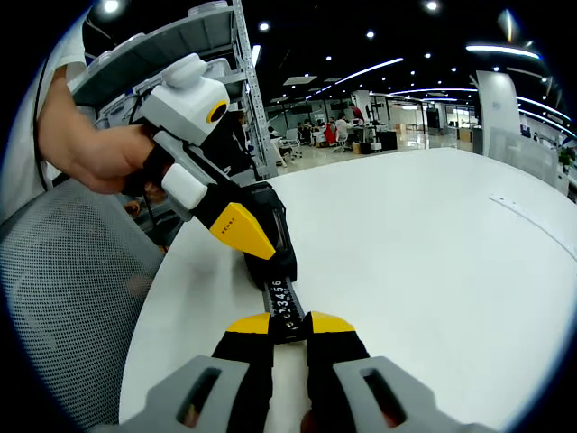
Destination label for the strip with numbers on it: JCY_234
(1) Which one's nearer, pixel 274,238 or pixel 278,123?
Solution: pixel 274,238
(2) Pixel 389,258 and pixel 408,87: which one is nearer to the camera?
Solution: pixel 389,258
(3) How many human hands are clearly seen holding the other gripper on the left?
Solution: One hand
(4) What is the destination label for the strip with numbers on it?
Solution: The destination label is JCY_234.
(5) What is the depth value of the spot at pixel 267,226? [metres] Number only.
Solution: 0.16
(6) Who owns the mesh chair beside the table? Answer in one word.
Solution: Unknown
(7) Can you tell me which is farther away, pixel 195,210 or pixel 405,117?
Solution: pixel 405,117
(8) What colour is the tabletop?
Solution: The tabletop is white.
